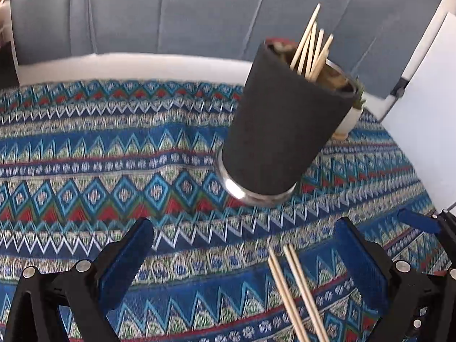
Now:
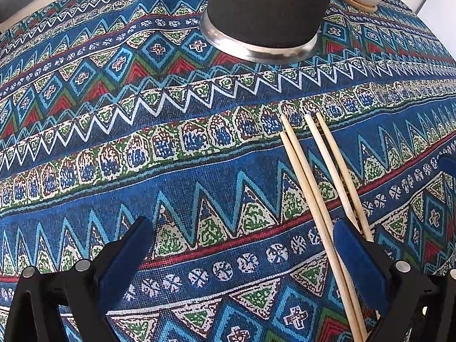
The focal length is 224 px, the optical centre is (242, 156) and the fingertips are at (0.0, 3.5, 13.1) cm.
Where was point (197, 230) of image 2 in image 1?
[220, 314]
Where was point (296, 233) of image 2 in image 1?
[276, 315]
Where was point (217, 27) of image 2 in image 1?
[229, 175]
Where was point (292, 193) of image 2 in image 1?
[273, 294]
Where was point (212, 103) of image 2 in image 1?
[227, 238]
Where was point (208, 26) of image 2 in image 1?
[222, 170]
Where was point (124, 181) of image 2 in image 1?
[172, 284]
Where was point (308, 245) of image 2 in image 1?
[282, 322]
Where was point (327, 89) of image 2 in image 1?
[299, 226]
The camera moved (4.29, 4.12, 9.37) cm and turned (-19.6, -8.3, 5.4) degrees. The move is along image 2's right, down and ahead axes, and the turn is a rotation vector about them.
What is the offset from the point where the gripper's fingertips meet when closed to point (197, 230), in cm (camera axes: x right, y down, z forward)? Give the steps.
Match in image 1: (220, 314)
Lens distortion: significant, but it mostly cancels in the depth
Corrected for the turn = (220, 314) rotated by (19.6, 8.3, -5.4) degrees = (263, 218)
Disparity in x = 263 − 197 = 66 px
Pixels from centre = 263 − 242 = 21 px
Depth = (focal length × move right − pixels from centre × move ahead) ÷ disparity = (224 × 4.29 − 21 × 9.37) ÷ 66 = (960.96 − 196.77) ÷ 66 = 764.19 ÷ 66 = 11.6 cm
Right of the camera ≈ -2.5 cm
Down from the camera ≈ 4.0 cm
Offset = (right, down, depth) − fingertips = (-2.5, 4.0, 11.6) − (0.0, 3.5, 13.1) = (-2.5, 0.5, -1.5) cm
Between the fingers? maybe
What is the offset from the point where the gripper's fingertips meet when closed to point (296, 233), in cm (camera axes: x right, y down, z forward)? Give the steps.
Match in image 1: (276, 315)
Lens distortion: too large to triangulate
Depth by eye ≈ 12.3 cm
Right of the camera ≈ 3.2 cm
Down from the camera ≈ 4.5 cm
Offset = (right, down, depth) − fingertips = (3.2, 4.5, 12.3) − (0.0, 3.5, 13.1) = (3.2, 1.0, -0.8) cm
Between the fingers? maybe
